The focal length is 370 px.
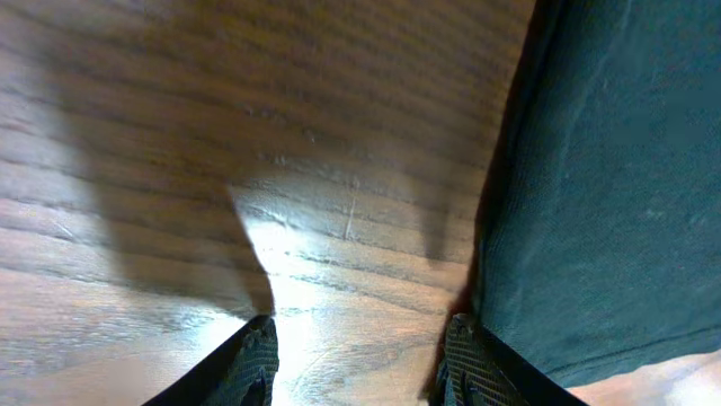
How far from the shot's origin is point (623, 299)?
0.143 metres

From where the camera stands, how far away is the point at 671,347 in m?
0.180

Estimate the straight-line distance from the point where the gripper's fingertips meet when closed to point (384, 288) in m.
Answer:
0.016

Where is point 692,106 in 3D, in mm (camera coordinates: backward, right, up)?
(-105, 95, 28)

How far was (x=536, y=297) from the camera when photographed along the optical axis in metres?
0.128

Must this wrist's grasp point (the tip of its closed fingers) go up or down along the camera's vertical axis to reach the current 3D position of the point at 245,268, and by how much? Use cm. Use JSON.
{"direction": "up", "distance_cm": 1.8}

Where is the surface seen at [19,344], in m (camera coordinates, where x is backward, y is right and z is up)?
(-0.082, -0.077, -0.032)

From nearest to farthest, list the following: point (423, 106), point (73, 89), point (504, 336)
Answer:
point (73, 89), point (423, 106), point (504, 336)

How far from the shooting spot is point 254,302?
9.6 centimetres

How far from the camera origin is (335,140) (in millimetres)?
81

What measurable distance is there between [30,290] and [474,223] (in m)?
0.107

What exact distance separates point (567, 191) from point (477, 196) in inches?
1.17

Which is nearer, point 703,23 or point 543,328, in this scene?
point 703,23

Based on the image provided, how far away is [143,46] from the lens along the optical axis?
0.206 feet

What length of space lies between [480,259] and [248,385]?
7.4 centimetres

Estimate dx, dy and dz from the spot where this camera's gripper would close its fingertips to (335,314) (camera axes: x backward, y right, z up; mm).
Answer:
(-11, -7, 2)

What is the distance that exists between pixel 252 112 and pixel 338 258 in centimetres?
4.3

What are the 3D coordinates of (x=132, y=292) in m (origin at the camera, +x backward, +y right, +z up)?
(-0.084, -0.053, -0.021)

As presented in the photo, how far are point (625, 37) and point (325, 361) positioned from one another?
0.120 m

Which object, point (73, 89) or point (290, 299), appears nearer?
point (73, 89)

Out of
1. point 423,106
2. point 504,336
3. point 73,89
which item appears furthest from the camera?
point 504,336

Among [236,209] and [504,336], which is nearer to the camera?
[236,209]

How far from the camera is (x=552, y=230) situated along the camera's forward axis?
0.373 ft

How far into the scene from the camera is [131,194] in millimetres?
74

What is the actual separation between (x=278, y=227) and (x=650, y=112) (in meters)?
0.106

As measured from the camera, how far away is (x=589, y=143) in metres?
0.101

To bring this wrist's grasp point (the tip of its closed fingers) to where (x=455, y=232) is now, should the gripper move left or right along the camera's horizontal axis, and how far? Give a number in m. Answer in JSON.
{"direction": "right", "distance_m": 0.027}
